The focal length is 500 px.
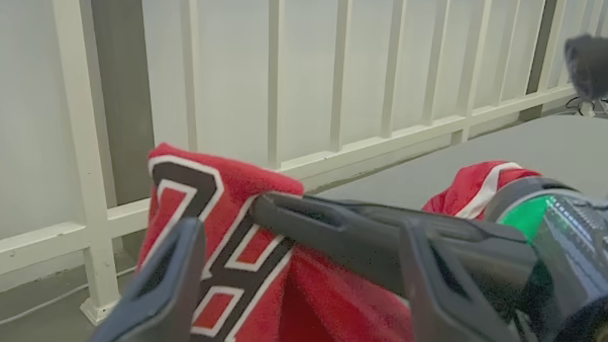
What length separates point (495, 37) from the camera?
1730 mm

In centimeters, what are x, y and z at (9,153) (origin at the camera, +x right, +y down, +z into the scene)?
(-53.3, -3.3, 87.6)

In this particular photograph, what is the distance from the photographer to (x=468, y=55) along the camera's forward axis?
63.17 inches

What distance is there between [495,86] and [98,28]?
4.651 ft

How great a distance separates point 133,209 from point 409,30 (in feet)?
3.061

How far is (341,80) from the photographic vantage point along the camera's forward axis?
1.119m

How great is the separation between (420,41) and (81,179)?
1062 millimetres

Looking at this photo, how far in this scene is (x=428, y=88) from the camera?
57.82 inches

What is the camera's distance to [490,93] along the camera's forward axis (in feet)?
6.041

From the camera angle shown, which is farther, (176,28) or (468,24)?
(468,24)

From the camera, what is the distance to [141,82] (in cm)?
97.0

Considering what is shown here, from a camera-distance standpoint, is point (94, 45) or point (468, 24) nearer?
point (94, 45)

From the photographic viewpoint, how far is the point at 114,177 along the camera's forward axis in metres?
1.005

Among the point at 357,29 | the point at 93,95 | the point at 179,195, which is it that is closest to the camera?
the point at 179,195

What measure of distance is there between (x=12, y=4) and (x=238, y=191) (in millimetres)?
868

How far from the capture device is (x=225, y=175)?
0.143 m

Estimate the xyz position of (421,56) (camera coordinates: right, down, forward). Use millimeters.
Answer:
(344, -333, 1483)

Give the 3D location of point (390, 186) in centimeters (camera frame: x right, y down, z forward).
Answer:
(12.7, 2.4, 73.1)

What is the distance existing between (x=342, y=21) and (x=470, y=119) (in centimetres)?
74.6

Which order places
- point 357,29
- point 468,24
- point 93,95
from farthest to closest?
point 468,24 > point 357,29 > point 93,95

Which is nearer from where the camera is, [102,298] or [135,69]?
[102,298]

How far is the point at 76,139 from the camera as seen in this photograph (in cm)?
71.4

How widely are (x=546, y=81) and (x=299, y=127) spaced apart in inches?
55.35
